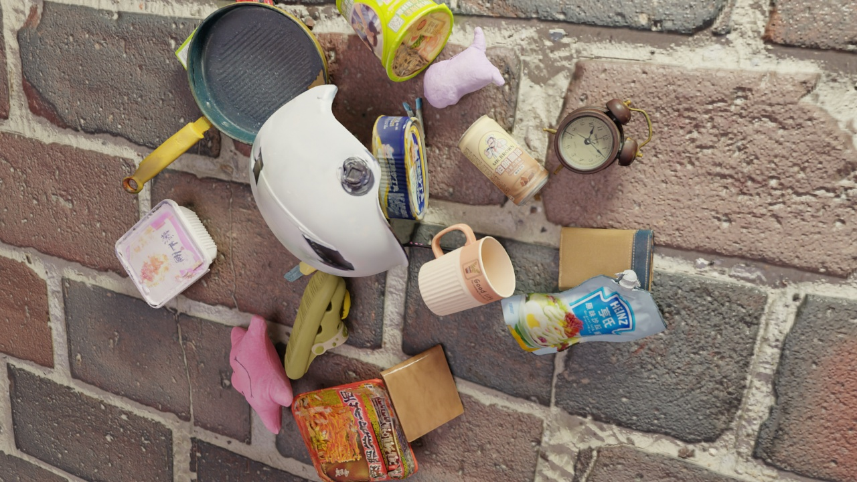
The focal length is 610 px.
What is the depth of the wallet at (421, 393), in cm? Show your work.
Endpoints: (410, 357), (439, 427)
Actual span ≈ 11.1 cm
Span in pixels = √((439 - 410)² + (427 - 357)²) = 76 px
Distance = focal length × actual span / span in pixels = 610 × 11.1 / 76 = 89.1 cm
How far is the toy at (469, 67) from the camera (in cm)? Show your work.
Endpoints: (425, 97), (496, 67)
Actual span ≈ 10.0 cm
Span in pixels = √((496 - 425)² + (97 - 67)²) = 77 px
Distance = focal length × actual span / span in pixels = 610 × 10.0 / 77 = 79.2 cm
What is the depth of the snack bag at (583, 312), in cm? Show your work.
Endpoints: (508, 329), (653, 300)
Actual span ≈ 19.1 cm
Span in pixels = √((653 - 508)² + (329 - 300)²) = 148 px
Distance = focal length × actual span / span in pixels = 610 × 19.1 / 148 = 78.7 cm
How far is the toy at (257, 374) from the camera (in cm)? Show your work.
Endpoints: (235, 326), (278, 433)
Actual span ≈ 19.2 cm
Span in pixels = √((278 - 235)² + (433 - 326)²) = 115 px
Distance = focal length × actual span / span in pixels = 610 × 19.2 / 115 = 101.8 cm
